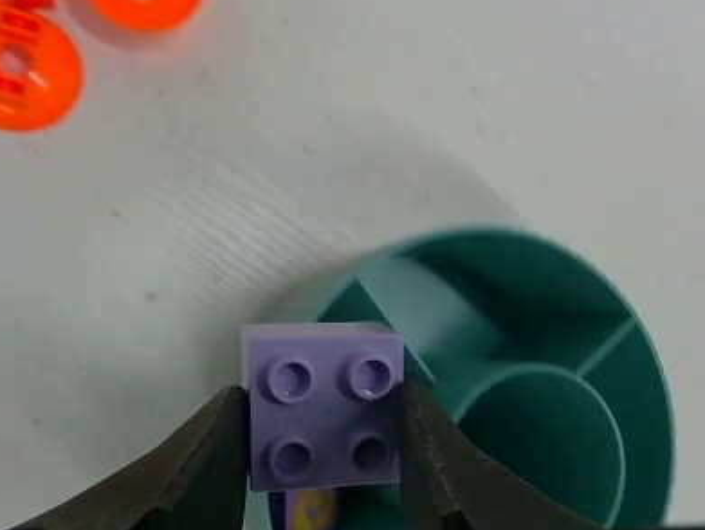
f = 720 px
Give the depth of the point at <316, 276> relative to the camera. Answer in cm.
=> 30.8cm
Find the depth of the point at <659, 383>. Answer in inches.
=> 9.7in
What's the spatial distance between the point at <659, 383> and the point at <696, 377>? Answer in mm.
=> 150mm
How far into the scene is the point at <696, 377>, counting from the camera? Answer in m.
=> 0.376m
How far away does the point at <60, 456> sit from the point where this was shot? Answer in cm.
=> 26.5cm
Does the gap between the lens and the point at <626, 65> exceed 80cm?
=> no
